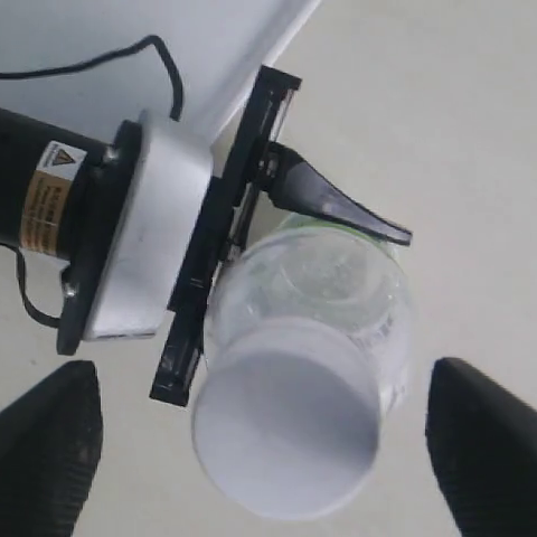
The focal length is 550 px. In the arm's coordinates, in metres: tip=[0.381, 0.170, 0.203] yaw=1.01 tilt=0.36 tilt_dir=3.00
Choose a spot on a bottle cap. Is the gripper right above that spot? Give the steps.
Bottle cap: at (285, 431)
Where the gripper would land: (267, 401)
Error right in the picture ≈ 0.005 m
Error up in the picture ≈ -0.004 m
Picture right, in the arm's axes = (cos(yaw), sin(yaw)) = (cos(1.01), sin(1.01)) = (0.532, 0.847)
Picture up, in the arm's axes = (-sin(yaw), cos(yaw)) = (-0.847, 0.532)
Move = error right × picture right + error up × picture up = 0.005 × (0.532, 0.847) + (-0.004) × (-0.847, 0.532) = (0.006, 0.002) m
Target = tip + move = (0.381, 0.170) + (0.006, 0.002) = (0.387, 0.172) m
Distance to move = √(0.006² + 0.002²) = 0.006 m
Lined up (within 0.02 m)? 0.006 < 0.02, so yes
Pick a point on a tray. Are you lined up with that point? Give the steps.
Tray: at (128, 33)
Where the gripper would land: (267, 401)
Error right in the picture ≈ -0.123 m
Error up in the picture ≈ 0.164 m
Picture right, in the arm's axes = (cos(yaw), sin(yaw)) = (cos(1.01), sin(1.01)) = (0.532, 0.847)
Picture up, in the arm's axes = (-sin(yaw), cos(yaw)) = (-0.847, 0.532)
Move = error right × picture right + error up × picture up = -0.123 × (0.532, 0.847) + 0.164 × (-0.847, 0.532) = (-0.204, -0.017) m
Target = tip + move = (0.381, 0.170) + (-0.204, -0.017) = (0.177, 0.153) m
Distance to move = √((-0.204)² + (-0.017)²) = 0.205 m
Lined up (within 0.02 m)? 0.205 ≥ 0.02, so no
